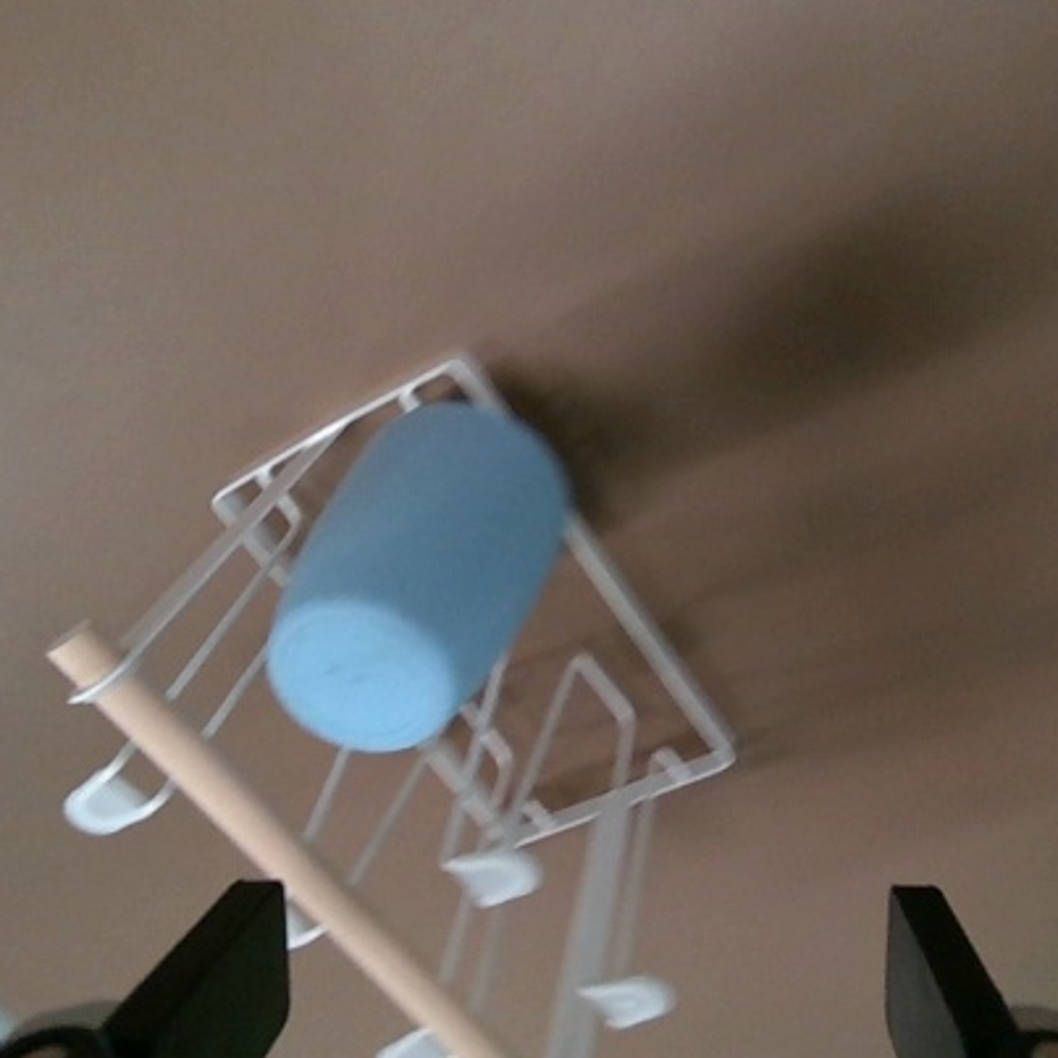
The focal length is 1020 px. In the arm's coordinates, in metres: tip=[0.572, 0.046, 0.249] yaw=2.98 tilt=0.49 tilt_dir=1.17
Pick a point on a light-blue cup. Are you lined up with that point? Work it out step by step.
Light-blue cup: at (421, 578)
Spot straight below the gripper: (707, 329)
Offset right in the picture ≈ -0.070 m
Offset up in the picture ≈ -0.025 m
Picture right, in the arm's axes = (cos(yaw), sin(yaw)) = (cos(2.98), sin(2.98)) = (-0.987, 0.161)
Picture up, in the arm's axes = (-sin(yaw), cos(yaw)) = (-0.161, -0.987)
Move = offset right · picture right + offset up · picture up = -0.070 · (-0.987, 0.161) + (-0.025) · (-0.161, -0.987) = (0.073, 0.013) m
Target = tip + move = (0.572, 0.046) + (0.073, 0.013) = (0.645, 0.059) m
Length of the move = √(0.073² + 0.013²) = 0.074 m
Lined up (within 0.02 m)? 0.074 ≥ 0.02, so no
